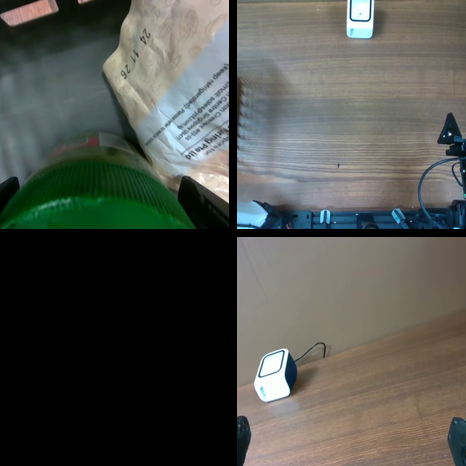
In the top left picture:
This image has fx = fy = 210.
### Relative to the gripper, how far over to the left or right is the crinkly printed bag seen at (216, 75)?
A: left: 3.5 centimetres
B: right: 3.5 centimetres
B

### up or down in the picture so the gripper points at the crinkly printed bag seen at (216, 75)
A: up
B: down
A

